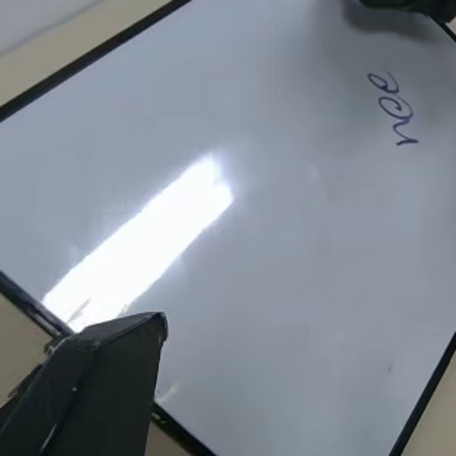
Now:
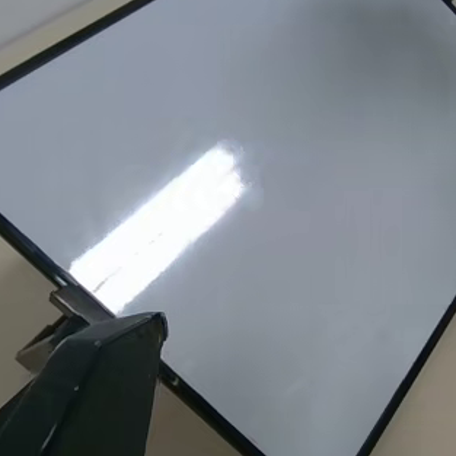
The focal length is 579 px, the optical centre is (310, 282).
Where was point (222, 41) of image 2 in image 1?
[214, 71]
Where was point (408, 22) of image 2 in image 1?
[402, 45]
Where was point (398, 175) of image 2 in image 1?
[396, 203]
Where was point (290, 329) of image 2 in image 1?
[290, 368]
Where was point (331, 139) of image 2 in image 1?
[327, 168]
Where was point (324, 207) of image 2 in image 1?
[322, 239]
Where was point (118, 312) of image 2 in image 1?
hidden
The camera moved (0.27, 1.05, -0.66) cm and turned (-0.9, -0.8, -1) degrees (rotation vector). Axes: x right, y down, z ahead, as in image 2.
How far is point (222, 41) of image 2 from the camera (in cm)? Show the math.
Same point in image 1: (214, 71)
Lens distortion: small
Without the rotation = (214, 71) rotated by (0.9, 0.8, 1) degrees = (226, 60)
Parallax in y = 60 − 41 = 19 px
Pixels from centre = 60 − 282 = -222 px
Depth = (focal length × move down − pixels from centre × move ahead) ÷ parallax = (579 × 1.05 − (-222) × (-0.66)) ÷ 19 = (607.95 − 146.52) ÷ 19 = 461.43 ÷ 19 = 24.3 cm
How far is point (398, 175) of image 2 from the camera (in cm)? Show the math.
Same point in image 1: (396, 203)
Lens distortion: small
Without the rotation = (396, 203) rotated by (0.9, 0.8, 1) degrees = (406, 195)
Parallax in y = 195 − 175 = 20 px
Pixels from centre = 195 − 282 = -87 px
Depth = (focal length × move down − pixels from centre × move ahead) ÷ parallax = (579 × 1.05 − (-87) × (-0.66)) ÷ 20 = (607.95 − 57.42) ÷ 20 = 550.53 ÷ 20 = 27.5 cm
